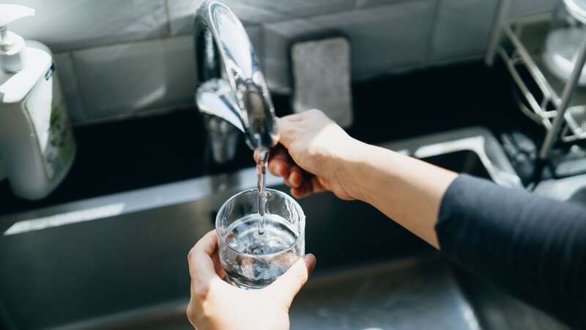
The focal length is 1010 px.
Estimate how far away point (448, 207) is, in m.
0.74
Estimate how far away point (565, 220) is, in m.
0.71
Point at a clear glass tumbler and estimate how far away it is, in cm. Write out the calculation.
Position in the image: (256, 246)
Opposite edges: (236, 286), (280, 191)
Apparent size = sqrt((280 - 236)^2 + (286 - 191)^2) = 105 px
True size ≈ 8.7 cm
Distance from the camera = focal length * true size / apparent size = 1010 * 8.7 / 105 = 83.7 cm
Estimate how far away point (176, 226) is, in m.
0.96
